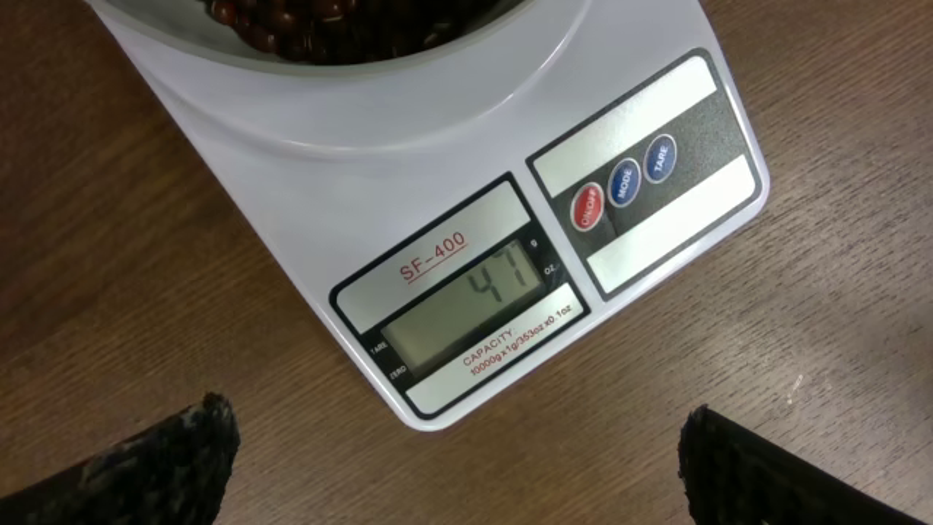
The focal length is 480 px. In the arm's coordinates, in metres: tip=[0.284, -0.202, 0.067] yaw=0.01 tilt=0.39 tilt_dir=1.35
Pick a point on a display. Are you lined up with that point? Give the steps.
Display: pixel (500, 282)
Spot straight below the gripper: (447, 353)
Gap right in the image ≈ 0.016 m
Gap up in the image ≈ 0.023 m
Image right, in the arm's axes = (cos(yaw), sin(yaw)) = (cos(0.01), sin(0.01)) = (1.000, 0.010)
Image up, in the arm's axes = (-sin(yaw), cos(yaw)) = (-0.010, 1.000)
Move = gap right * image right + gap up * image up = 0.016 * (1.000, 0.010) + 0.023 * (-0.010, 1.000) = (0.016, 0.023) m
Goal = tip + move = (0.284, -0.202) + (0.016, 0.023) = (0.300, -0.179) m
Distance to move = sqrt(0.016^2 + 0.023^2) = 0.028 m
Lined up (within 0.02 m)? 0.028 >= 0.02, so no
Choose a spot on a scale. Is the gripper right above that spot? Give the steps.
Scale: pixel (477, 184)
Spot straight below the gripper: (447, 353)
Gap right in the image ≈ 0.009 m
Gap up in the image ≈ 0.054 m
Image right, in the arm's axes = (cos(yaw), sin(yaw)) = (cos(0.01), sin(0.01)) = (1.000, 0.010)
Image up, in the arm's axes = (-sin(yaw), cos(yaw)) = (-0.010, 1.000)
Move = gap right * image right + gap up * image up = 0.009 * (1.000, 0.010) + 0.054 * (-0.010, 1.000) = (0.008, 0.054) m
Goal = tip + move = (0.284, -0.202) + (0.008, 0.054) = (0.292, -0.148) m
Distance to move = sqrt(0.008^2 + 0.054^2) = 0.055 m
Lined up (within 0.02 m)? 0.055 >= 0.02, so no
